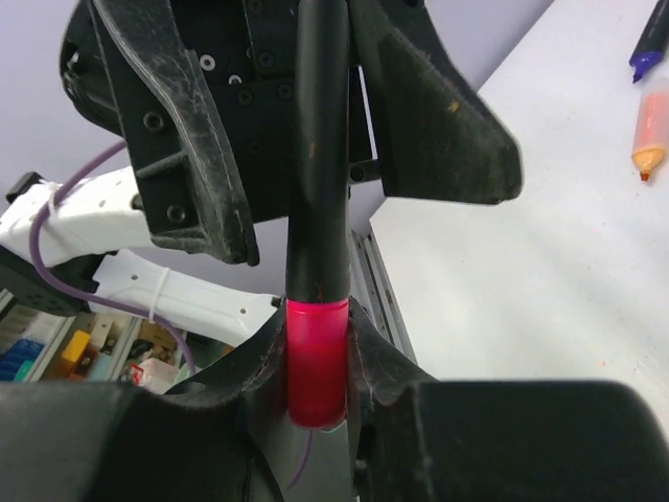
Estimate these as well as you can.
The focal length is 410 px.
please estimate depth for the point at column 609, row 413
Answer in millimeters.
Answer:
32
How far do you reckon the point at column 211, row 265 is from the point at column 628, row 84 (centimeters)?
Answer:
67.4
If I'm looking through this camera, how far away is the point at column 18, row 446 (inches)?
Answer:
1.2
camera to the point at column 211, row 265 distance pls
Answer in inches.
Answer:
30.8
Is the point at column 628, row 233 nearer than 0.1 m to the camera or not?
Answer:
no
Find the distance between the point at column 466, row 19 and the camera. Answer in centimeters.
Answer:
58.6
